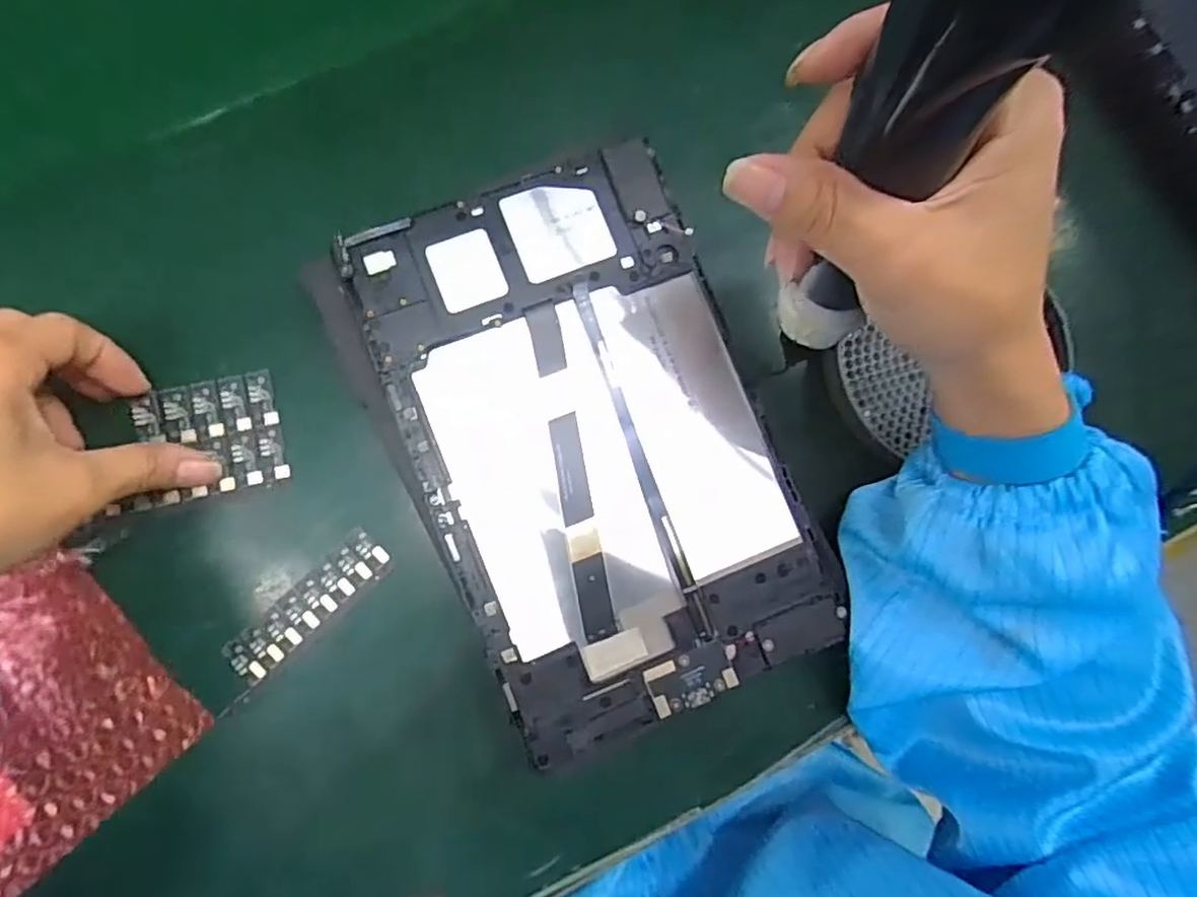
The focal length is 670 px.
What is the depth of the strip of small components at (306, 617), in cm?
29.6
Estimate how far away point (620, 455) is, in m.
0.287
